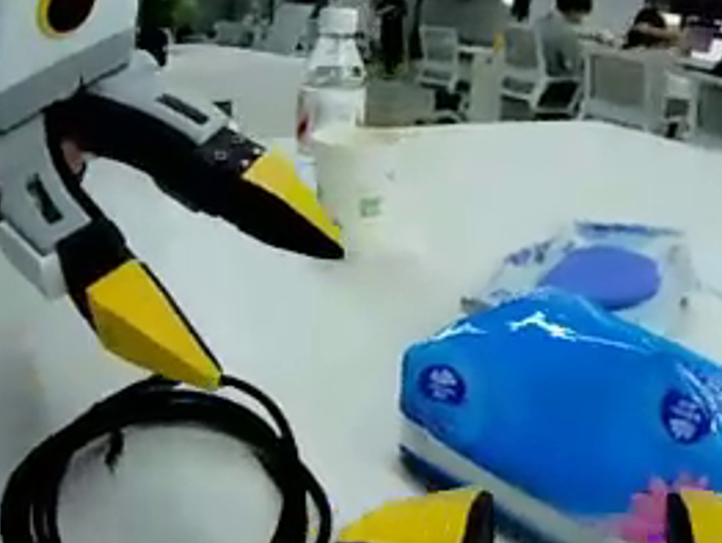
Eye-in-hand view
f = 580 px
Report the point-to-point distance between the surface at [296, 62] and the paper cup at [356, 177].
About 77.8 inches.
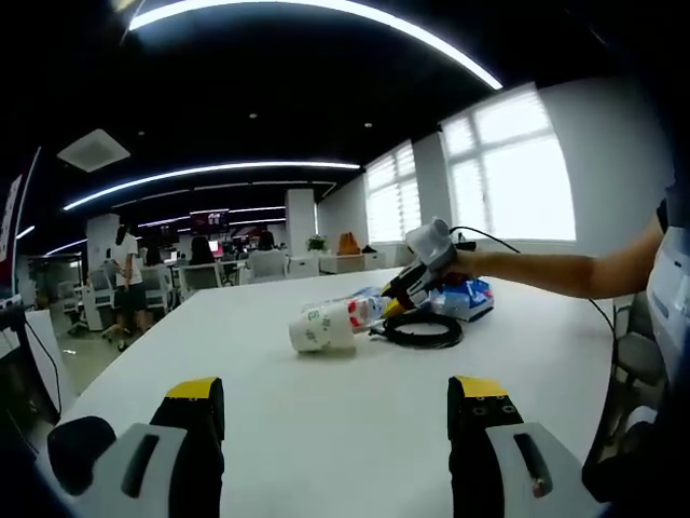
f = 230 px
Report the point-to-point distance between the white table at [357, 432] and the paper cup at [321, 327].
About 6.5 inches.
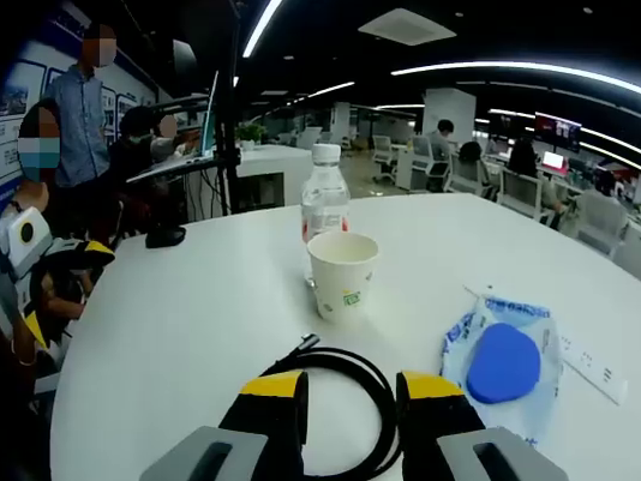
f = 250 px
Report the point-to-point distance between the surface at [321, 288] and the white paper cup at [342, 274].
About 1.4 inches.
